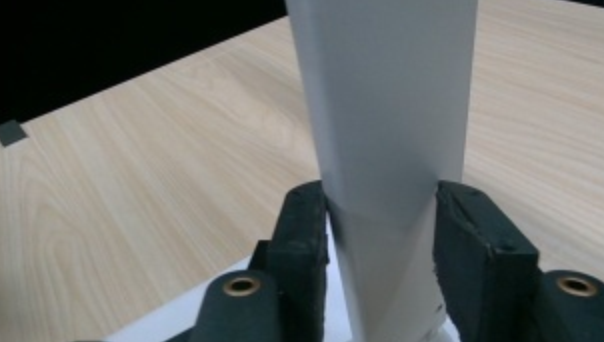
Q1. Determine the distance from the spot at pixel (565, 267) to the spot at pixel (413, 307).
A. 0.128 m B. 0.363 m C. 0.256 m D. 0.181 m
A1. A

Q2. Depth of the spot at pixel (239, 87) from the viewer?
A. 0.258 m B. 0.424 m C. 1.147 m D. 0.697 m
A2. B

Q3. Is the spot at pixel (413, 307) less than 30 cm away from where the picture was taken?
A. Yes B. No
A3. A

